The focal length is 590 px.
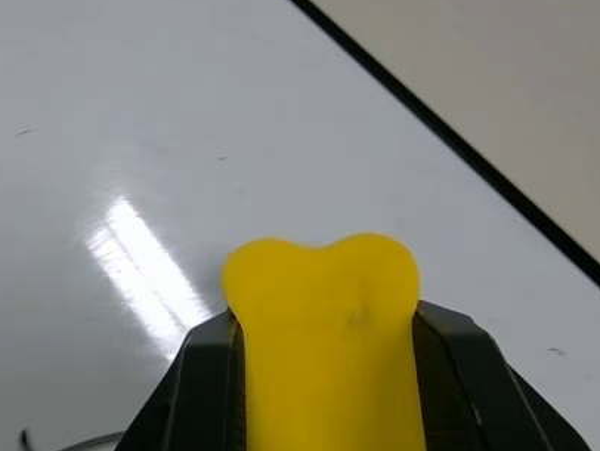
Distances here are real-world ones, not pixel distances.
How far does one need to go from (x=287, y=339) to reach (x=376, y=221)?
0.044m

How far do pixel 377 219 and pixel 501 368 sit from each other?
0.186ft

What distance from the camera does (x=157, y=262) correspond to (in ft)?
0.391

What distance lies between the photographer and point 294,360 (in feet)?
0.291

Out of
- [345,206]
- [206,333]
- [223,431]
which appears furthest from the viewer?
[345,206]

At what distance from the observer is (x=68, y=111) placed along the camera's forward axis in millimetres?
136

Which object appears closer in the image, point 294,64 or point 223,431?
point 223,431

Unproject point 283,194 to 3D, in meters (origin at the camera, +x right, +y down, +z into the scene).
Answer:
(-0.004, -0.007, 0.129)

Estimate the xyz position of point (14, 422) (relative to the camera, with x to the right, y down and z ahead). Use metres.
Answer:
(-0.052, 0.036, 0.100)

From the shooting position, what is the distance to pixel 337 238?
124 mm

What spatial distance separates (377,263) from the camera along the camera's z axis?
0.321 ft

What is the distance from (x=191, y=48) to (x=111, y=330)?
0.247ft

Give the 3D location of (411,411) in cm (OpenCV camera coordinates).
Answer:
(1.6, 2.7, 8.5)

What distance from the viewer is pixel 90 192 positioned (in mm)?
126

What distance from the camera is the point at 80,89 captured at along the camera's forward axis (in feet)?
0.457

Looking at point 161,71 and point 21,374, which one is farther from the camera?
point 161,71

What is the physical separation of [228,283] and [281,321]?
1.1 centimetres

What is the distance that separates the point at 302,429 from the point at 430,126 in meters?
0.085

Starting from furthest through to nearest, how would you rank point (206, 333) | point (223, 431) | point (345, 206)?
point (345, 206) > point (206, 333) > point (223, 431)

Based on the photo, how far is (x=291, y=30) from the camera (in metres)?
0.154

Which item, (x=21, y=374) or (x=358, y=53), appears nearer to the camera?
(x=21, y=374)

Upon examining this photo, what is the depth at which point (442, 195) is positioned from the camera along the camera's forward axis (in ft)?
0.429
